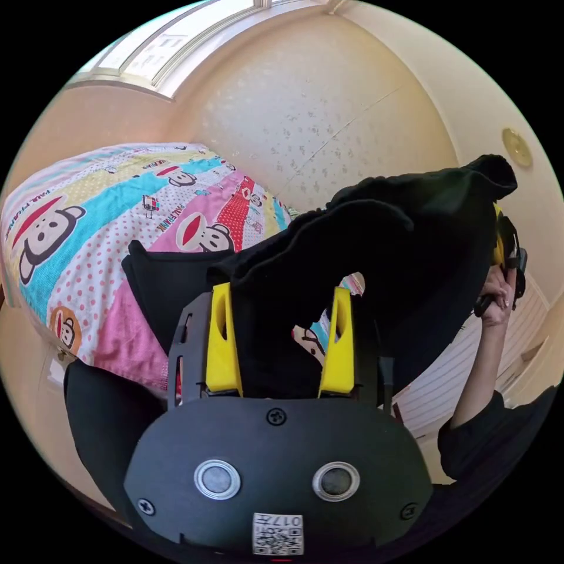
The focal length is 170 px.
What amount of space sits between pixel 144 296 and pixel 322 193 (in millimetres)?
1793

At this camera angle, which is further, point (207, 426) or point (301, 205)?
point (301, 205)

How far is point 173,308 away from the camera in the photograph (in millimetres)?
266

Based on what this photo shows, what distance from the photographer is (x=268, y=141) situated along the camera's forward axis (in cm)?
119.0

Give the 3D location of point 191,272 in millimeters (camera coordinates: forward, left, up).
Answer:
(337, 208, 35)

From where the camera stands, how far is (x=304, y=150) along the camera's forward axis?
1262 mm

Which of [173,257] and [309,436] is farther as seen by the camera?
[173,257]

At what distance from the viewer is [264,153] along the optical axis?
126.0 cm

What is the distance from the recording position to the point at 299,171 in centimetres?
140.1

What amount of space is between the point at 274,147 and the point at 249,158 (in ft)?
0.863

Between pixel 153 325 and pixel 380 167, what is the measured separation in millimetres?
2180

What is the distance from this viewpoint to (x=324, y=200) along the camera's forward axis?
1.586m

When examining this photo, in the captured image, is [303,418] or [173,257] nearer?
[303,418]

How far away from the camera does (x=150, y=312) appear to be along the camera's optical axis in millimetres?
225

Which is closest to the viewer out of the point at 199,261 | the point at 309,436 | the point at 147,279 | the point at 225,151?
the point at 309,436

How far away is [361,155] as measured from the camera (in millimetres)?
1272

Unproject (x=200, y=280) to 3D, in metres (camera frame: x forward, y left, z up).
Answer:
(0.340, 0.186, 0.018)

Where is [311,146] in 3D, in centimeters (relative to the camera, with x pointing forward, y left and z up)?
(123.4, -26.3, 135.8)

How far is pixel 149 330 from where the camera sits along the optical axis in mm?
211

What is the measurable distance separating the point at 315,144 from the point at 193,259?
5.401 feet

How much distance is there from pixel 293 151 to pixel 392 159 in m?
1.099

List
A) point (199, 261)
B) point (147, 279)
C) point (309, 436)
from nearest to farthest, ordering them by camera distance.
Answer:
point (309, 436)
point (147, 279)
point (199, 261)

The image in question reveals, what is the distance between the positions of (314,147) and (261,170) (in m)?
0.560
